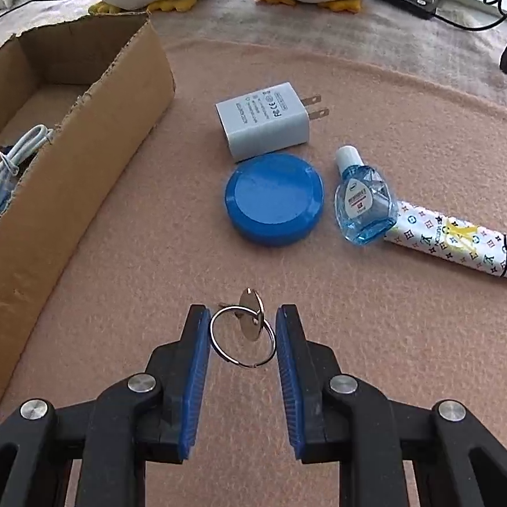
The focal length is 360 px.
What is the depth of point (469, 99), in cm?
20.3
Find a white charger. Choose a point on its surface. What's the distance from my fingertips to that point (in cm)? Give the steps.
Where the fingertips would meet: pixel (245, 321), depth ≈ 12.9 cm
White charger: pixel (267, 119), depth ≈ 18.7 cm
Forward = object depth - fingertip depth = 18.7 - 12.9 = 5.8 cm
Right of the fingertips ≈ 1.3 cm
Down from the fingertips ≈ -9.2 cm
Total distance = √(forward² + right² + down²) = √(5.8² + 1.3² + (-9.2)²) = 11.0 cm
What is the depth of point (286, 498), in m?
0.12
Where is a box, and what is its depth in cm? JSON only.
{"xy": [71, 88], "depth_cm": 26.7}
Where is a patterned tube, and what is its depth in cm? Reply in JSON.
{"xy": [448, 237], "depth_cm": 15.1}
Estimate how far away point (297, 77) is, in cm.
23.4
